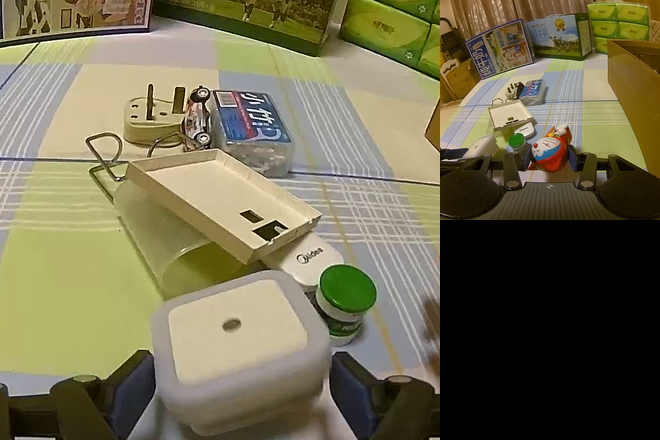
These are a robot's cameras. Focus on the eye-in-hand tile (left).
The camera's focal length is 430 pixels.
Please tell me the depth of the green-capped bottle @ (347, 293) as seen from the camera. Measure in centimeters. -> 20.6
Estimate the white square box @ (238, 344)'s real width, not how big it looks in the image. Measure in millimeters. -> 59
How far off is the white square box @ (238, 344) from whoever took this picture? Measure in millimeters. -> 140
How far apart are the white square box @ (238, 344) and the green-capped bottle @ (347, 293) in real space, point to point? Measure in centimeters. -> 8.5
